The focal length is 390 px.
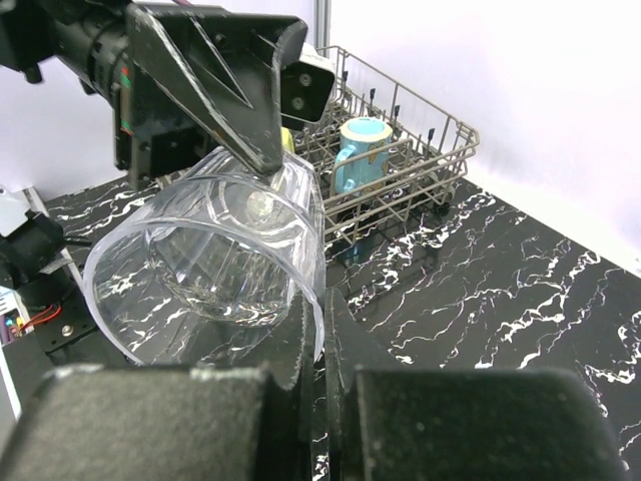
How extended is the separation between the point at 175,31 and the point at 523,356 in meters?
0.562

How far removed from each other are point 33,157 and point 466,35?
33.20 inches

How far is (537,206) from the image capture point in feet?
2.462

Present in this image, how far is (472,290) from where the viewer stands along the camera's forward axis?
619mm

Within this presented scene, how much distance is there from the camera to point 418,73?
2.740 ft

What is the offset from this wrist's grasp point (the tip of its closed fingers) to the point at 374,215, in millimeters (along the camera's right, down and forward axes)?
(95, -73, 588)

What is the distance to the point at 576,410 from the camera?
32mm

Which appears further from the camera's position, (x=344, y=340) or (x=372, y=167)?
(x=372, y=167)

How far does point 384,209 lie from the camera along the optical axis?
0.745 m

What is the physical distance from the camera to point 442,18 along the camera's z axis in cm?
73.7

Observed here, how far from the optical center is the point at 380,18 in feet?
2.770

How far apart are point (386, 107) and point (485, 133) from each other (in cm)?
24.9

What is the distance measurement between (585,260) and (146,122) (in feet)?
2.377

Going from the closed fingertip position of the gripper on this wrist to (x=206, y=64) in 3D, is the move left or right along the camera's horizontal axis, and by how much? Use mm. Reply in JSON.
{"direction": "left", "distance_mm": 49}

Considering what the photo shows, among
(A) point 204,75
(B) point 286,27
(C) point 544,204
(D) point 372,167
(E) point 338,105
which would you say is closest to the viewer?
(A) point 204,75

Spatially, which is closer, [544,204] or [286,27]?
[286,27]

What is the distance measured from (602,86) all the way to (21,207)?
32.77 inches

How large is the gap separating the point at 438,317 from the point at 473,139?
31.9 cm

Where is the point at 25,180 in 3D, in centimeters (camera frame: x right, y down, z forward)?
(-58.0, -12.4, 75.1)

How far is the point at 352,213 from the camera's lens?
73.8 cm

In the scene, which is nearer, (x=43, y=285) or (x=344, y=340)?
(x=344, y=340)

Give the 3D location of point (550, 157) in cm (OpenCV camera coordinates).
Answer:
(40.8, -15.7, 70.2)

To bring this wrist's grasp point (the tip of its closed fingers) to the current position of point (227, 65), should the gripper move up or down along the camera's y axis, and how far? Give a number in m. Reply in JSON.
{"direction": "up", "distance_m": 0.097}

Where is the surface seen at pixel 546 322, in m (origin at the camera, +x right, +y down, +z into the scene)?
(0.331, 0.115, 0.580)

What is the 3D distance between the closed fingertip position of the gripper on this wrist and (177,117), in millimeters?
132

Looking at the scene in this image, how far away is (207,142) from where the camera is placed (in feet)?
0.784

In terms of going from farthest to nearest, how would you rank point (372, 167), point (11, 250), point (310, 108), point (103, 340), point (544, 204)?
point (544, 204)
point (372, 167)
point (103, 340)
point (11, 250)
point (310, 108)
